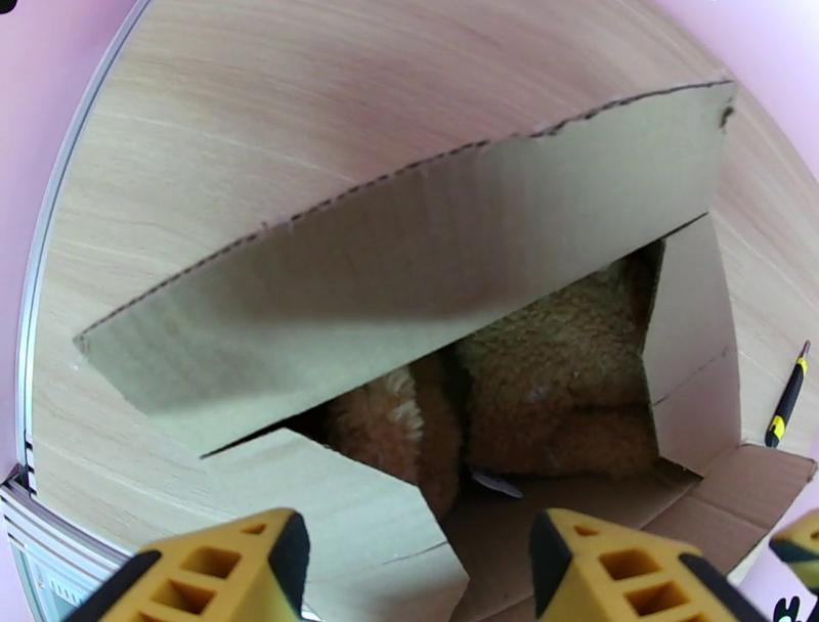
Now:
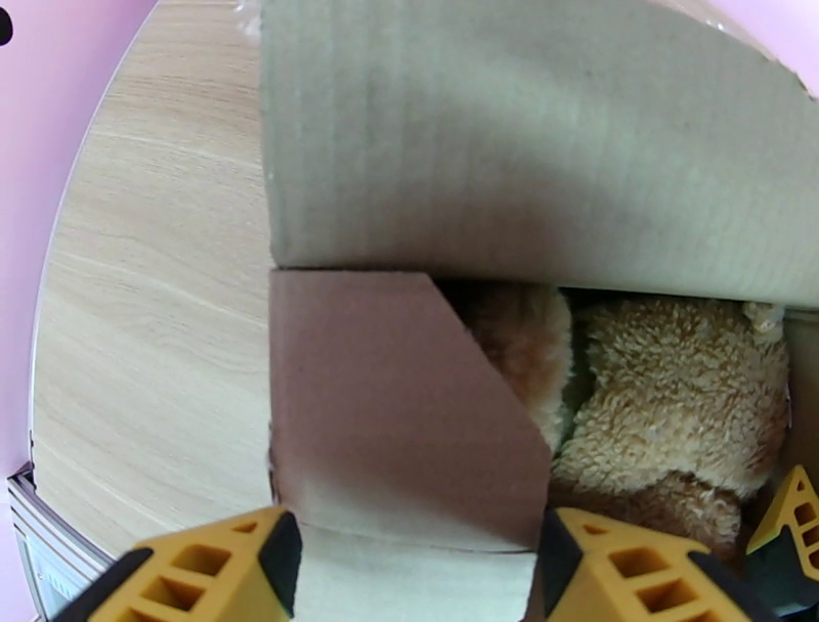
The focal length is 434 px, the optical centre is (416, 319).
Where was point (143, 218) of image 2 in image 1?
[165, 204]
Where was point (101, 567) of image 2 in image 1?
[114, 565]
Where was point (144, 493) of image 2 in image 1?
[168, 481]
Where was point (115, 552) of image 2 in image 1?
[131, 548]
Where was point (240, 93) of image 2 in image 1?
[268, 84]
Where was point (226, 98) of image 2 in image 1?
[254, 88]
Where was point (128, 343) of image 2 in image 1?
hidden
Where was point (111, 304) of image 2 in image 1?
[128, 292]
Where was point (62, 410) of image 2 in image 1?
[70, 406]
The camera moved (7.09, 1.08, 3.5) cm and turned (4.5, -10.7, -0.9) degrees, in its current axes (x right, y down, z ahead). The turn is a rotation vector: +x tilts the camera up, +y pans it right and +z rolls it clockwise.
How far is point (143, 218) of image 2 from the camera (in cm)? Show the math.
In image 1: (165, 204)
Lens distortion: too large to triangulate
Depth by eye ≈ 25.4 cm
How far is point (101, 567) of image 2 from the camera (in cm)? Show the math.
In image 1: (114, 565)
Lens distortion: too large to triangulate
Depth by eye ≈ 27.5 cm
